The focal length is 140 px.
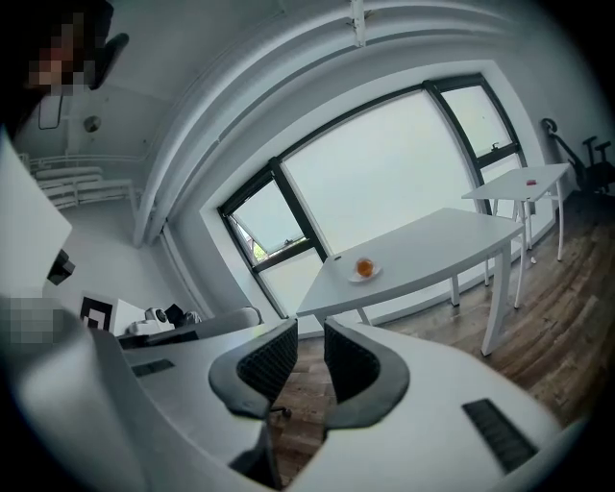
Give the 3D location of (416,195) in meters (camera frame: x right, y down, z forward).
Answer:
(0.915, -0.444, 1.030)

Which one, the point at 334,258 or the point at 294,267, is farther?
the point at 294,267

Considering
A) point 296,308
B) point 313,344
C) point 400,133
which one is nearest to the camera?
point 400,133

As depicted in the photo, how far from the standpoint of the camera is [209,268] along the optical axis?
1549 millimetres

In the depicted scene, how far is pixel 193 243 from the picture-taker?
1.510m

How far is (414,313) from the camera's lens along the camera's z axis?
1002 mm

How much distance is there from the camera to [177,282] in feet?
5.070

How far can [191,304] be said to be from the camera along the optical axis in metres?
1.582

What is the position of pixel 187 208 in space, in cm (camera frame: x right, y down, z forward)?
(-141.1, -46.2, 137.0)

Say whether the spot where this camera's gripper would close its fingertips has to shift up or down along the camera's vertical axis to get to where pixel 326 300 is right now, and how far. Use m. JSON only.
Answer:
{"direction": "down", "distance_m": 0.146}

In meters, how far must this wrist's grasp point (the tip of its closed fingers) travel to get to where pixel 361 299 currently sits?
0.389

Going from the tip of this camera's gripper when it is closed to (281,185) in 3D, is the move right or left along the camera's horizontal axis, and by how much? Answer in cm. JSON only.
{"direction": "left", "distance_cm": 25.2}

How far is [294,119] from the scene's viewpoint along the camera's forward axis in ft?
2.707

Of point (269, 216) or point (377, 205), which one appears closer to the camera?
point (377, 205)

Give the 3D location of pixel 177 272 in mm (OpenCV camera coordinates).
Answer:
(-1671, 315, 1453)

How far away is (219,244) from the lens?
142.0 centimetres

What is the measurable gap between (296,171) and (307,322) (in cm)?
161.0

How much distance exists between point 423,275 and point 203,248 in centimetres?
192.3

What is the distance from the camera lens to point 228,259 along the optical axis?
4.766 ft

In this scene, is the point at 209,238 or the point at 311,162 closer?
the point at 311,162

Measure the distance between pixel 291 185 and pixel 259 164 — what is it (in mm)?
364

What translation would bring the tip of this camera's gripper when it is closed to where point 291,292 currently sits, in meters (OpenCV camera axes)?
(-0.203, 0.492, 1.596)

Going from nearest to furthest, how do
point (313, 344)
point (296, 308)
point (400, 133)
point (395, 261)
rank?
1. point (395, 261)
2. point (400, 133)
3. point (313, 344)
4. point (296, 308)

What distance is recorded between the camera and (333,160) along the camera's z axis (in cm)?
114.0

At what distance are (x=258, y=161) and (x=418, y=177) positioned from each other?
1387 mm

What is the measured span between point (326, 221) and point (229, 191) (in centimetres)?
105.6

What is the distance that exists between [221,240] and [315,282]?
125.8cm
